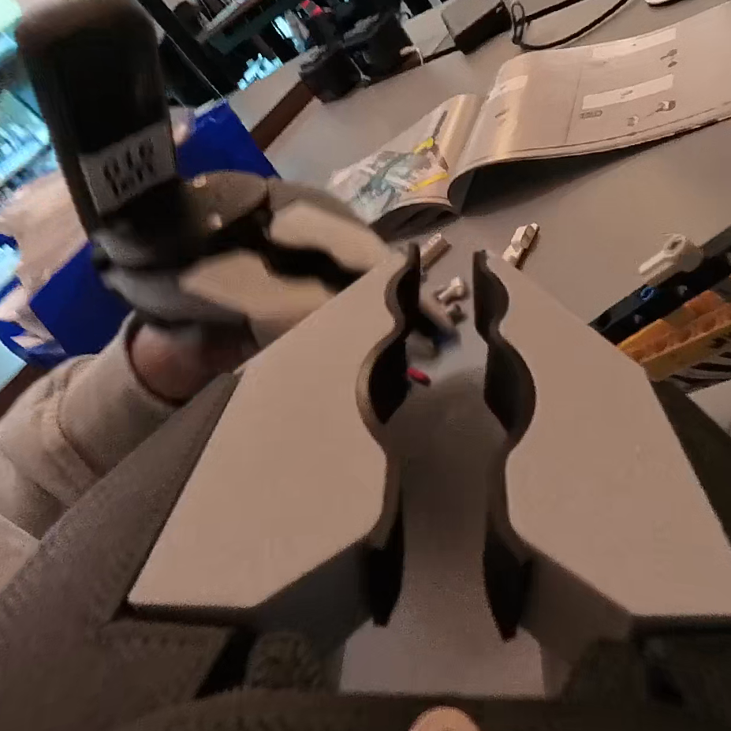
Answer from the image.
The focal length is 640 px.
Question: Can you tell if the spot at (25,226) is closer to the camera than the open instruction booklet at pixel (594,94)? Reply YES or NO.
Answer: NO.

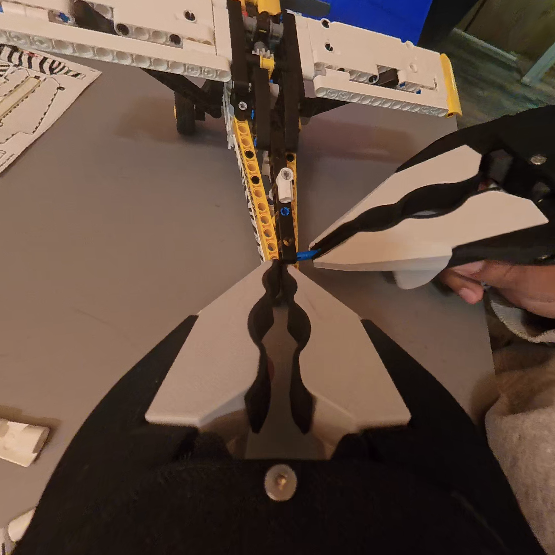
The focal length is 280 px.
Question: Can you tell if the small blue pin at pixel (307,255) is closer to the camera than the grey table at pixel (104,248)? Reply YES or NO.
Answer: YES.

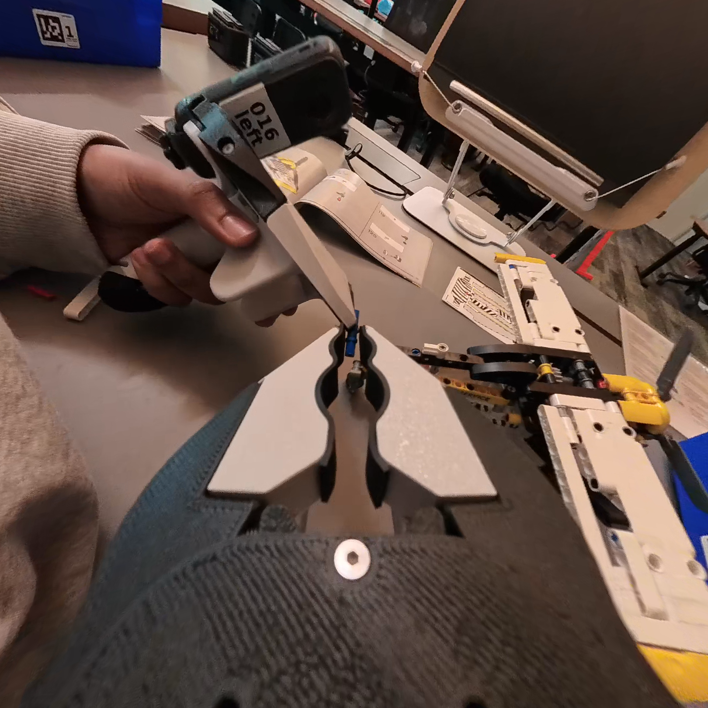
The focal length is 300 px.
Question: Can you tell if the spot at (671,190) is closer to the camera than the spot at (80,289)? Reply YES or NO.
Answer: NO.

